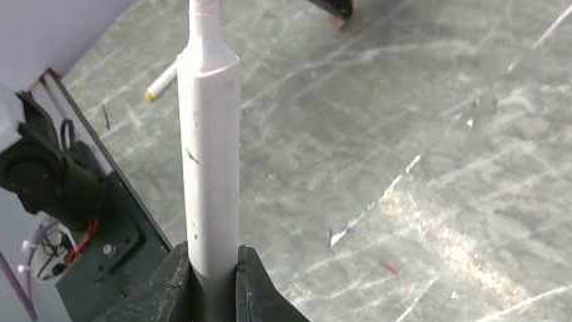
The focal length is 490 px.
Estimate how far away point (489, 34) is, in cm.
40.4
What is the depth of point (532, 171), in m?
0.34
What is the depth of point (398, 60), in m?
0.44
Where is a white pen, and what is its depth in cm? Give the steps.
Position in the image: (208, 150)
Edges: (182, 156), (238, 152)
Size in the image = sqrt((238 - 182)**2 + (156 - 152)**2) = 56 px
Physical size ~ 1.2 cm
Distance = focal length * physical size / size in the image = 490 * 1.2 / 56 = 10.5 cm
